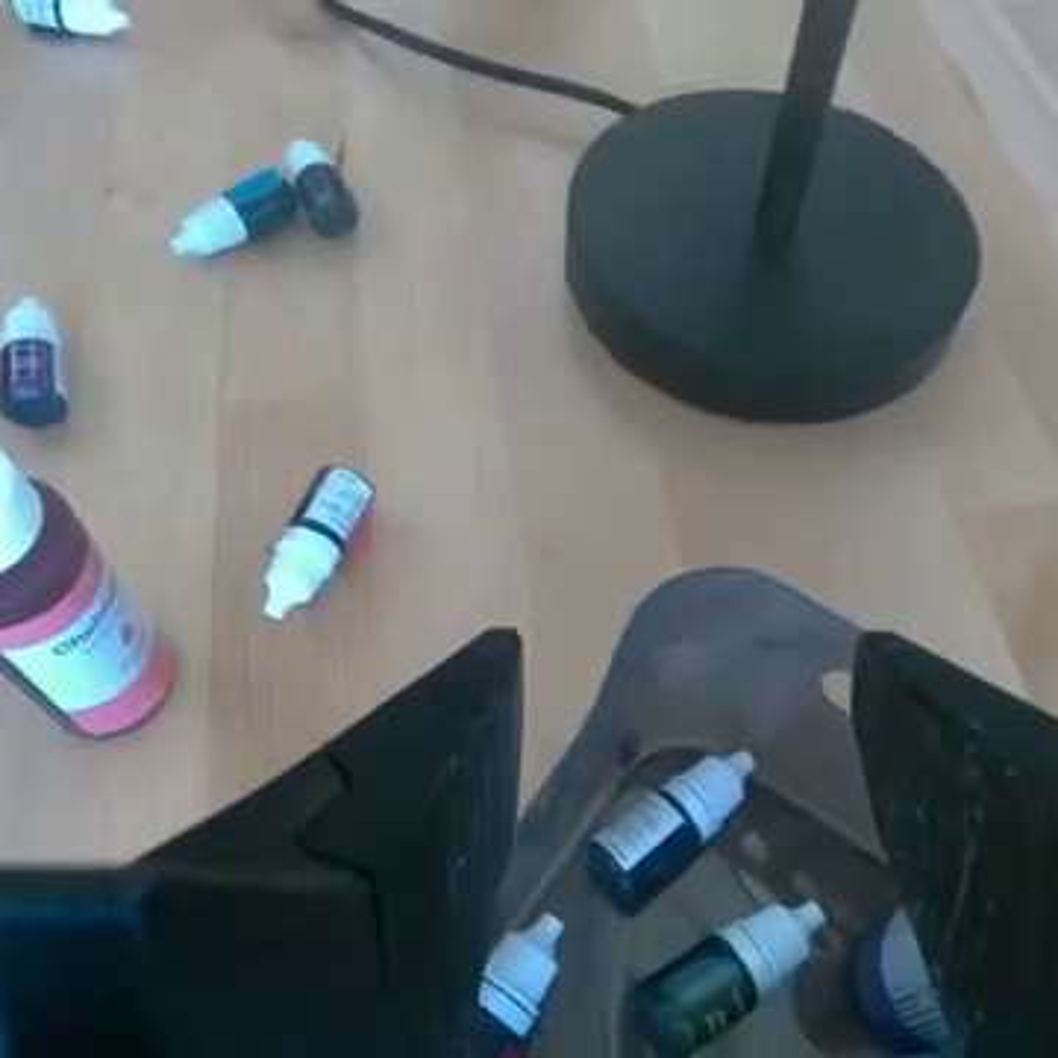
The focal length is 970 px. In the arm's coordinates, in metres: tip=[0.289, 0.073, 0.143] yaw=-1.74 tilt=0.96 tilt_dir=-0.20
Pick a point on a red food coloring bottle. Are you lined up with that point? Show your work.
Red food coloring bottle: at (10, 601)
Spot straight below the gripper: (631, 952)
Gap right in the image ≈ -0.130 m
Gap up in the image ≈ 0.050 m
Image right, in the arm's axes = (cos(yaw), sin(yaw)) = (cos(-1.74), sin(-1.74)) = (-0.168, -0.986)
Image up, in the arm's axes = (-sin(yaw), cos(yaw)) = (0.986, -0.168)
Move = gap right · image right + gap up · image up = -0.130 · (-0.168, -0.986) + 0.050 · (0.986, -0.168) = (0.071, 0.120) m
Target = tip + move = (0.289, 0.073) + (0.071, 0.120) = (0.360, 0.193) m
Distance to move = √(0.071² + 0.120²) = 0.139 m
Lined up (within 0.02 m)? 0.139 ≥ 0.02, so no
